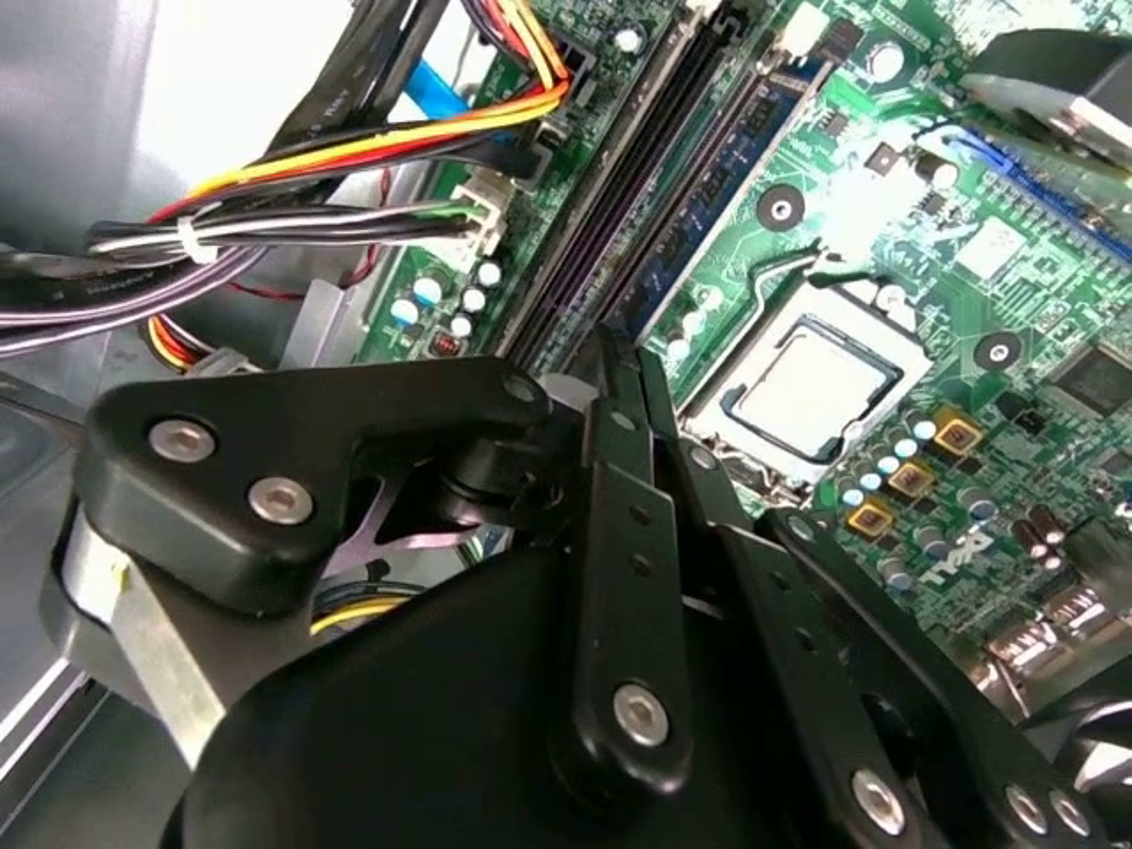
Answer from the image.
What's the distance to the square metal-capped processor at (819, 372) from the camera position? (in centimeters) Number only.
19.6
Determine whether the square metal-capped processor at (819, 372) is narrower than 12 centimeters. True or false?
true
